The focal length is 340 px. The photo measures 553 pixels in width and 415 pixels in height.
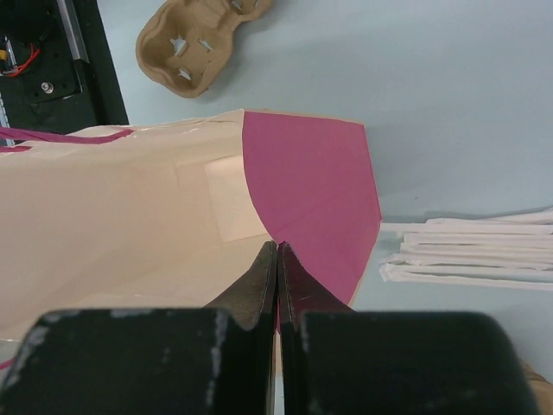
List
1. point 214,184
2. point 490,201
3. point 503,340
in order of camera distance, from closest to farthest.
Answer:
point 503,340 < point 214,184 < point 490,201

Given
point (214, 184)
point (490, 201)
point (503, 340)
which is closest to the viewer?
point (503, 340)

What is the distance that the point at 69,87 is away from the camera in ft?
1.427

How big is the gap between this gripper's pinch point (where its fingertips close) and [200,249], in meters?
0.254

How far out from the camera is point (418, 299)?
1.448 feet

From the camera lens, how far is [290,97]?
0.431m

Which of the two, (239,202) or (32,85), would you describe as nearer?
(239,202)

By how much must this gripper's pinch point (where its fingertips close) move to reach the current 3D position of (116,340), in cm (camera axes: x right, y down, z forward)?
(-1.5, -0.4, -11.7)

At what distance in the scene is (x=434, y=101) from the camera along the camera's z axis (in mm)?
421

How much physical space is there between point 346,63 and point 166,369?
450 mm

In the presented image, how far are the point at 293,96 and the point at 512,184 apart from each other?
0.985ft

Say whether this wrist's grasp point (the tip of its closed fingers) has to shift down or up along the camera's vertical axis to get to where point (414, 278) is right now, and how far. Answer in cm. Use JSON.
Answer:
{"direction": "down", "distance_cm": 7.3}

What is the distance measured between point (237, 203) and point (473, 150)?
30.4 cm

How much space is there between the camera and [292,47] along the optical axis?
426 millimetres

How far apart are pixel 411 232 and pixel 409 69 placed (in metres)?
0.204

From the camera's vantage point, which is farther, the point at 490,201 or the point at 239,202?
the point at 490,201

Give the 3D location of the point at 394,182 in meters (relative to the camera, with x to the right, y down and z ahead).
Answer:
(0.146, -0.034, 0.432)

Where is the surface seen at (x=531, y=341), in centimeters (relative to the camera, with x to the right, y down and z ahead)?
(32.9, 17.2, 43.7)

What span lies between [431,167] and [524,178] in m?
0.118

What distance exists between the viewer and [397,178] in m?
0.431

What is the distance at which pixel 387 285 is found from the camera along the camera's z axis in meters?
0.442

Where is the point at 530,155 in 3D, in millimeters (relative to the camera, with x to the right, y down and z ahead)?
(314, -69, 420)

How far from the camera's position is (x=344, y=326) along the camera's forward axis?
3.3 centimetres

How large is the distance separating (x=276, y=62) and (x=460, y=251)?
33.5 cm

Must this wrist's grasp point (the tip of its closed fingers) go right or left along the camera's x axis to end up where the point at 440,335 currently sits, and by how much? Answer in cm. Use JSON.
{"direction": "right", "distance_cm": 1.7}

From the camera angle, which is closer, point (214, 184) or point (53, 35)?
point (214, 184)

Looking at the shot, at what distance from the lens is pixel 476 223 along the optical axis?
1.380 feet
